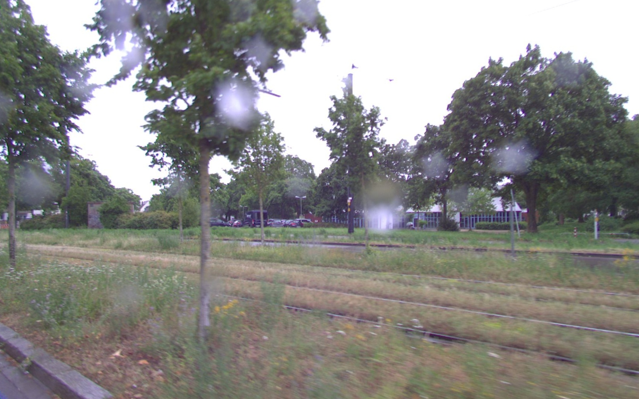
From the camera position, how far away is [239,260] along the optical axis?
14739 millimetres

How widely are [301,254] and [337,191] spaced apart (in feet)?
115

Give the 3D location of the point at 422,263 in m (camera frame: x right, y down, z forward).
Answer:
(2.91, 1.75, 11.15)

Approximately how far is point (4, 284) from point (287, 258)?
832 cm

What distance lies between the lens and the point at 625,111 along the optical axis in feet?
79.3

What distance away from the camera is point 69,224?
1865 inches

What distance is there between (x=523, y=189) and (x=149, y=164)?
2466 centimetres

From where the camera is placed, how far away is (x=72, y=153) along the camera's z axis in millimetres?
9400

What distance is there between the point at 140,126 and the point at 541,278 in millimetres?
8855

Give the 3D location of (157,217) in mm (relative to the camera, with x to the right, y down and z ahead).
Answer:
(-16542, 1766, 39906)

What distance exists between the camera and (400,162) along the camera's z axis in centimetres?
4292

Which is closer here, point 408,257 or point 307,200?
point 408,257

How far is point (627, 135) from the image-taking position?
24871 millimetres

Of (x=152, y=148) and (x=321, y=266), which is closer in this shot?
(x=321, y=266)

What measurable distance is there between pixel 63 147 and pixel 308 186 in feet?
185

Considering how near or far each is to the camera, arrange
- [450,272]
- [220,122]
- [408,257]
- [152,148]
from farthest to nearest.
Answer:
[152,148] → [408,257] → [450,272] → [220,122]

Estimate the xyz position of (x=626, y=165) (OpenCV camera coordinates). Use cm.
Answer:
(1875, -200, 2438)

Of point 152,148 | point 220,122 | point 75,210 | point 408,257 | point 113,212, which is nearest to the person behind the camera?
point 220,122

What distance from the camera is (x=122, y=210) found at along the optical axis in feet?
144

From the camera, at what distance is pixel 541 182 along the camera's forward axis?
23.4m

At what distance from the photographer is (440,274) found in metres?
10.2

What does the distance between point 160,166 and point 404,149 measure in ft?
94.5

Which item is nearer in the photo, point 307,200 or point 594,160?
point 594,160
